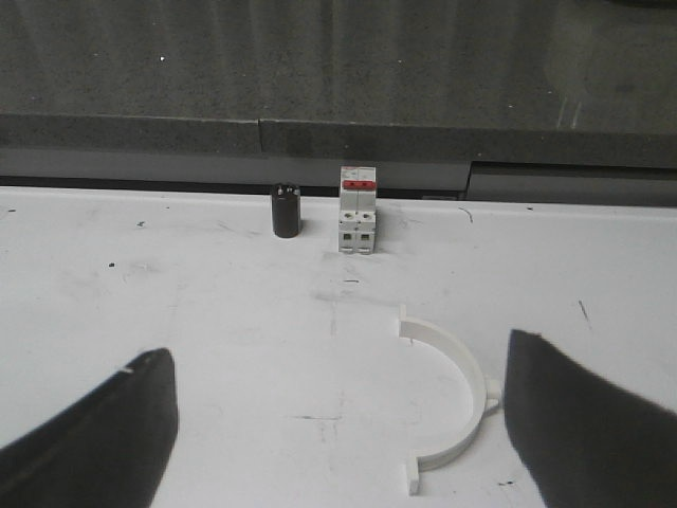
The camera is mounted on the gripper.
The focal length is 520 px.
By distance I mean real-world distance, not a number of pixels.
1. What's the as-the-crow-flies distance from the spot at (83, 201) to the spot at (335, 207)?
11.1 inches
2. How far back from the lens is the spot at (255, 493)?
13.6 inches
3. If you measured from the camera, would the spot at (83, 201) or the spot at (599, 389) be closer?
the spot at (599, 389)
